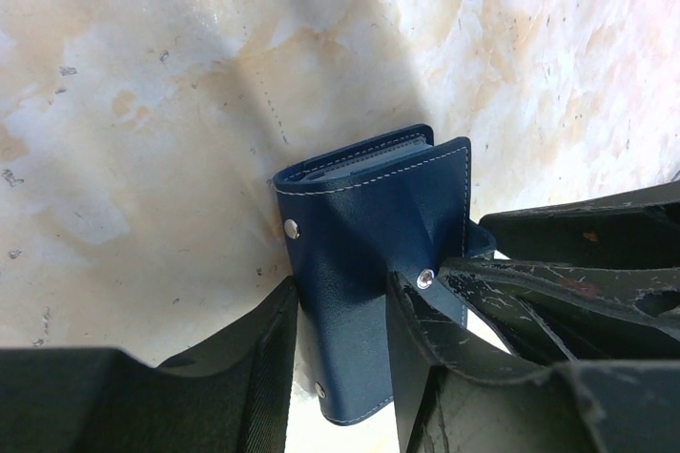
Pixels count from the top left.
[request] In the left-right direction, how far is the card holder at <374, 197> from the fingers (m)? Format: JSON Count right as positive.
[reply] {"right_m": 0.010}
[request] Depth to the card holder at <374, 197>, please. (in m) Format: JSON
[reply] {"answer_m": 0.135}
